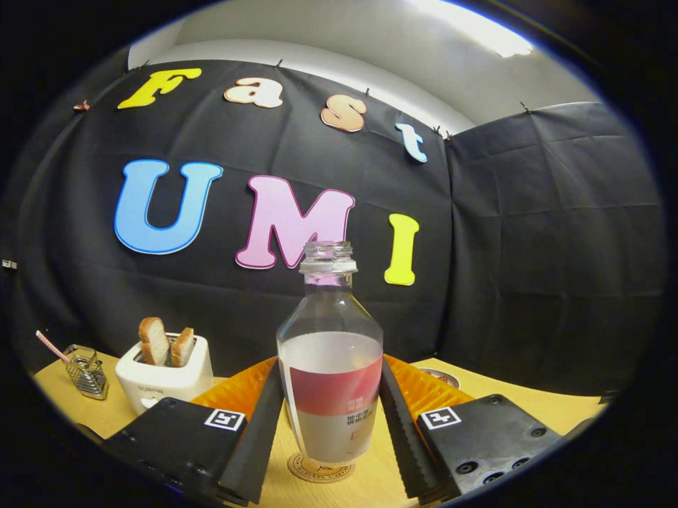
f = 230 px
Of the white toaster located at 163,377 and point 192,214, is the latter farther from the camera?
yes

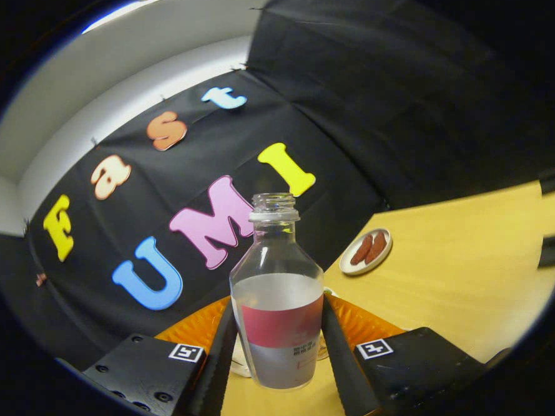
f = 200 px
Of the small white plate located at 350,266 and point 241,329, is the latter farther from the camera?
no

